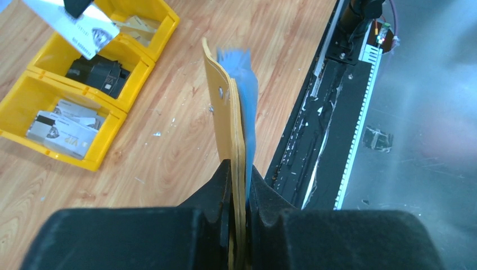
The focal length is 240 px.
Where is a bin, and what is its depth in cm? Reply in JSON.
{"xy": [35, 94], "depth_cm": 44.8}
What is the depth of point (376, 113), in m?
0.501
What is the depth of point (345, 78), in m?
0.523
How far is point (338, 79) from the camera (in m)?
0.522
